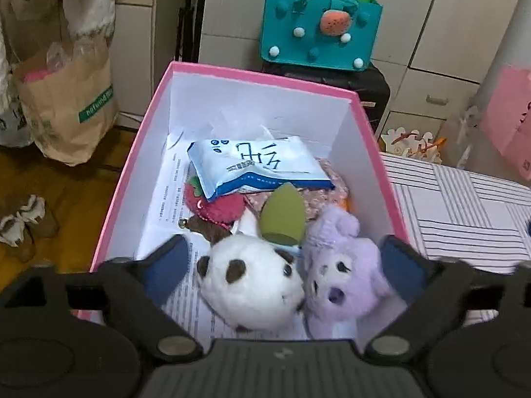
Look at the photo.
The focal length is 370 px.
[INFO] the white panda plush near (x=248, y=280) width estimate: 8 cm.
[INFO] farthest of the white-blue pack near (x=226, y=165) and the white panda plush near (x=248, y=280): The white-blue pack.
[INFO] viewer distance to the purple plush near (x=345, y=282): 26 cm.
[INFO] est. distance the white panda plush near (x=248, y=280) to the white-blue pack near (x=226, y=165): 11 cm.
